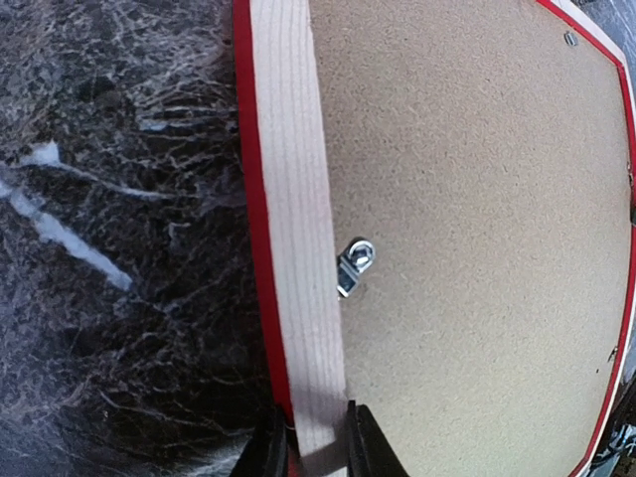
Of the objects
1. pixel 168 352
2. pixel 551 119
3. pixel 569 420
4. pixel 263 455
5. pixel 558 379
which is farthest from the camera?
pixel 569 420

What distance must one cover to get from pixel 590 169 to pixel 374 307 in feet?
0.536

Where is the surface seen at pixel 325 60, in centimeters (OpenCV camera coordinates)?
(0.5, -5.0, 8.7)

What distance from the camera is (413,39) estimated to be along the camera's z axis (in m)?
0.096

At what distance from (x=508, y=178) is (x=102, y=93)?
0.139 metres

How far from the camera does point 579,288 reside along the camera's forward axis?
153 millimetres

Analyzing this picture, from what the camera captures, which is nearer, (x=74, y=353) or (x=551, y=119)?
(x=74, y=353)

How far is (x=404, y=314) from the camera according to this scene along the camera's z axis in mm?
104

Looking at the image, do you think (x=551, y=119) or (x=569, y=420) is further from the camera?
(x=569, y=420)

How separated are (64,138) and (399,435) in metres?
0.146

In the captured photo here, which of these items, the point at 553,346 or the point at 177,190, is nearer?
the point at 177,190

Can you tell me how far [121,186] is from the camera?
3.03 inches

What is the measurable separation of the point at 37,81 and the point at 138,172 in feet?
0.134

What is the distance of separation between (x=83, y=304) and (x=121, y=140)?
44mm

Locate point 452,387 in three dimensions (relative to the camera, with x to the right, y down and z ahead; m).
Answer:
(0.056, 0.057, 0.117)

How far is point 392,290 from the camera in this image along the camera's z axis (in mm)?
101

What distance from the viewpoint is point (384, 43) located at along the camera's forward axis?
92 millimetres

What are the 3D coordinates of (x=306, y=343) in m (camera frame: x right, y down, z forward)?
(-0.001, 0.025, 0.081)

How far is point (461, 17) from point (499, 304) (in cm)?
11.5

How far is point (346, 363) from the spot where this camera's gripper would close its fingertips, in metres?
0.020

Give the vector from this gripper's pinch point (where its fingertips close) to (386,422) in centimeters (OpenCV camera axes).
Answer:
(2.5, 1.1, 1.5)

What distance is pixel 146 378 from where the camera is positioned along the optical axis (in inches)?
3.26

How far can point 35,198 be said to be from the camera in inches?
2.66

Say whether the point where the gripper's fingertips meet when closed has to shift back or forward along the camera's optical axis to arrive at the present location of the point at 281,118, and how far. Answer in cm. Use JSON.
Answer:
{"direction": "back", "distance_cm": 1.7}

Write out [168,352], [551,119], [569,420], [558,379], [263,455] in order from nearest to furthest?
1. [263,455]
2. [168,352]
3. [551,119]
4. [558,379]
5. [569,420]

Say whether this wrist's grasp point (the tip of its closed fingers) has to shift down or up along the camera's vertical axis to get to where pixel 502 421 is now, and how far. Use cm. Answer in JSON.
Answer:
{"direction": "down", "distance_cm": 3.8}

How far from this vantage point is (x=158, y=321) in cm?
8.3
